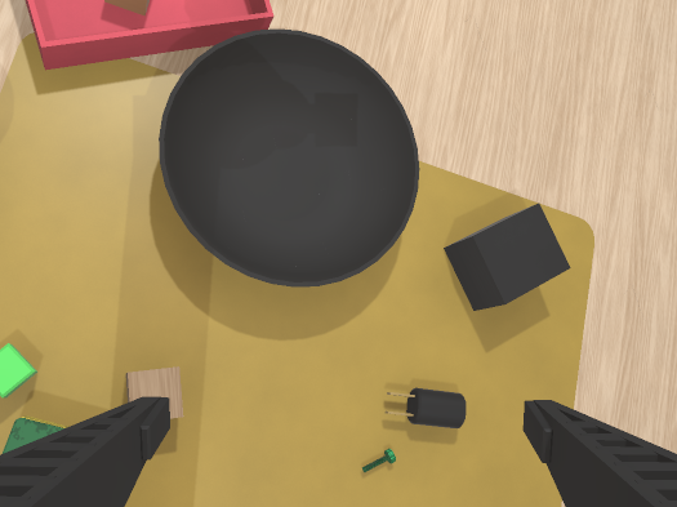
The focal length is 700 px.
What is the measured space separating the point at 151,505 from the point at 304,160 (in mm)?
244

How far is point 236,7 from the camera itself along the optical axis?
500 millimetres

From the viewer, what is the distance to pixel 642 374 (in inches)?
22.02

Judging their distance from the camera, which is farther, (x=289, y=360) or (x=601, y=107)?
(x=601, y=107)

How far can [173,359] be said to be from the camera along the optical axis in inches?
17.57

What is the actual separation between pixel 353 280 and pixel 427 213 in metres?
0.079

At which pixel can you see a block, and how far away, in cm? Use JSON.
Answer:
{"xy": [157, 387], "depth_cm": 41.2}

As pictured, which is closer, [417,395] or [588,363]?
[417,395]

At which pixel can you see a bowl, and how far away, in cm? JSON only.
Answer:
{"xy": [289, 158], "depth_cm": 49.1}

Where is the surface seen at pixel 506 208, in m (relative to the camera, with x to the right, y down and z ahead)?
(0.131, -0.035, 0.545)

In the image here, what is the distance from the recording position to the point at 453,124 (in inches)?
21.43

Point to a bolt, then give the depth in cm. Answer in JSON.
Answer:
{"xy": [381, 461], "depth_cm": 47.0}

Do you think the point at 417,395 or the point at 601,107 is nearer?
the point at 417,395

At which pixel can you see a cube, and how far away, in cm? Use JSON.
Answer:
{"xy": [7, 370], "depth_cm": 39.6}

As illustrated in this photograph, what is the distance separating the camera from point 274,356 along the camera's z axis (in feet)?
1.531

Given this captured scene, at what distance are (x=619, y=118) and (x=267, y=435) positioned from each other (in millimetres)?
398

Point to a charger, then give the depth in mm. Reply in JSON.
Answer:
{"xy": [433, 408], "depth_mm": 472}

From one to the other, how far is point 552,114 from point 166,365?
1.197 feet

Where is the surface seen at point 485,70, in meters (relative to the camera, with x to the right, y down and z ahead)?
(0.118, -0.147, 0.563)

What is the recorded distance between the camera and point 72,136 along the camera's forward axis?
17.77 inches

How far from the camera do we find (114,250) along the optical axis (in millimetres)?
447

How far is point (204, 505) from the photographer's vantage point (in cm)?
43.6
